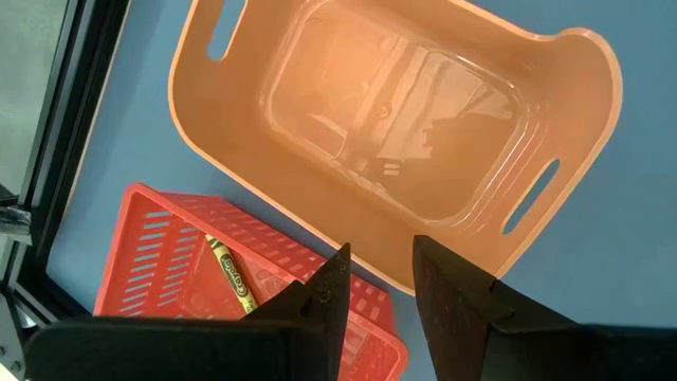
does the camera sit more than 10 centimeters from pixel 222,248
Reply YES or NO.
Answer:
YES
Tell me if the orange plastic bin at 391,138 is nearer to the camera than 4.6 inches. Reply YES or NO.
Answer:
NO
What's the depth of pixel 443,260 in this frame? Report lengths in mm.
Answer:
The depth is 85 millimeters.
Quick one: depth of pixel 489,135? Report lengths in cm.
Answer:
16.5 centimeters or so.
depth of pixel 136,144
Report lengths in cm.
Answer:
Looks like 23.7 centimeters.
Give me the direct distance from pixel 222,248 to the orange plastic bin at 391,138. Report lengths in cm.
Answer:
Estimated: 12.7 centimeters.
